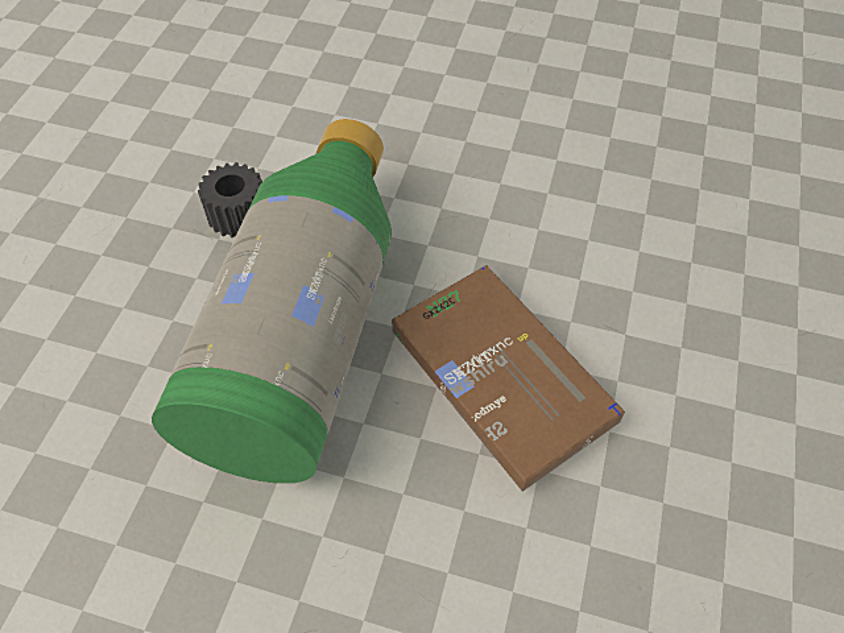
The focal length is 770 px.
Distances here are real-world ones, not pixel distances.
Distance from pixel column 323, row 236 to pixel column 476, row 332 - 8.2 centimeters
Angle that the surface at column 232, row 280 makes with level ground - 30 deg
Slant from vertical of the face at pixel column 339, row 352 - 19 deg
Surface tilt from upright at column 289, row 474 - 0 deg
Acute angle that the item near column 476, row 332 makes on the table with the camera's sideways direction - 55 deg
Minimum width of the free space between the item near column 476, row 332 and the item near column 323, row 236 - 1.3 centimeters
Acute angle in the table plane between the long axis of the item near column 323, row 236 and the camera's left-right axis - 77 deg
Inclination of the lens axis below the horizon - 56 deg
